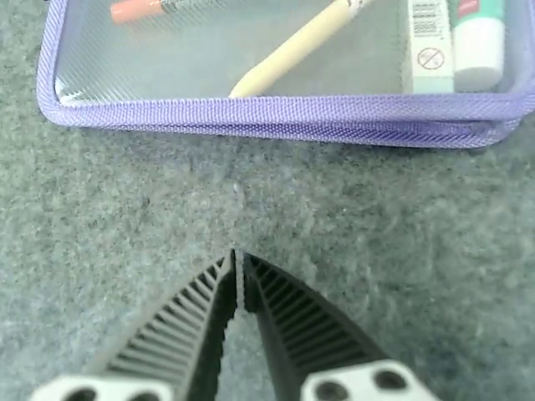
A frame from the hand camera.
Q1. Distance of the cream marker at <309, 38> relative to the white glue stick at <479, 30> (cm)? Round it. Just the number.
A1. 7

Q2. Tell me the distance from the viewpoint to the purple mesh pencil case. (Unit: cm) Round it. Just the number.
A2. 19

